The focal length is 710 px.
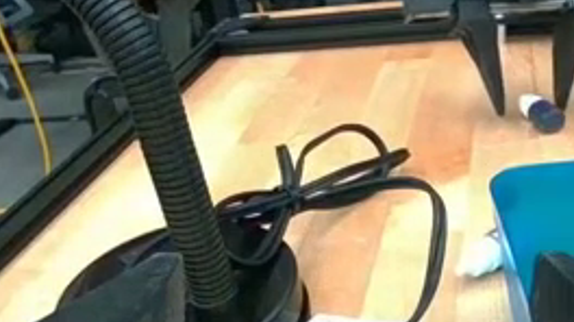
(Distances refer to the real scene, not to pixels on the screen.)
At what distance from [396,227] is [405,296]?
0.226 ft

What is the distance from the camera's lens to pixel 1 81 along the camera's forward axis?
3655mm

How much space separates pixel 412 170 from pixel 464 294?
5.59 inches

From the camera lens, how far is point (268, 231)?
0.38 meters

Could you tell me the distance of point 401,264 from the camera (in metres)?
0.39

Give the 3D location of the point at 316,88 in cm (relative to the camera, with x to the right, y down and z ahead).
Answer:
(2.8, -6.9, 66.8)

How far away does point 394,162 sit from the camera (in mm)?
475

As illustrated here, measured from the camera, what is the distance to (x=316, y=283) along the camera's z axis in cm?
38.8

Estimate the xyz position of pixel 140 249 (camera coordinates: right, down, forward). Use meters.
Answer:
(-0.080, 0.048, 0.387)

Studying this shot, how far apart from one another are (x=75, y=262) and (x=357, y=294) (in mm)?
193

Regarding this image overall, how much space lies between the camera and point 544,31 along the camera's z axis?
2.290 ft

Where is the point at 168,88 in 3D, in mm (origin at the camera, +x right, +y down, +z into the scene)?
(-47, -29, 281)

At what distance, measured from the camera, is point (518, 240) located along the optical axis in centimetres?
33.3

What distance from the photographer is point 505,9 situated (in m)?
0.50

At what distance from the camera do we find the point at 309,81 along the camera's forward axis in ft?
2.24

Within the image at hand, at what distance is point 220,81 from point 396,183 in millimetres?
328

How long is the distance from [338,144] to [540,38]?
0.28m
